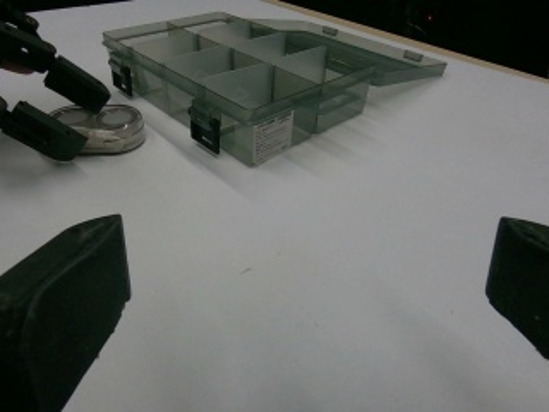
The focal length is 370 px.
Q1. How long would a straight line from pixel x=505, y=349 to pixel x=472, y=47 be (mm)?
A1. Approx. 1796 mm.

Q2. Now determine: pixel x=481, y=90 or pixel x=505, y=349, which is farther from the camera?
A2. Pixel x=481, y=90.

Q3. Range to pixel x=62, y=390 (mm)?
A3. Approx. 61 mm.

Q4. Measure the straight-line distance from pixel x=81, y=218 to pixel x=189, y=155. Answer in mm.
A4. Approx. 80 mm.

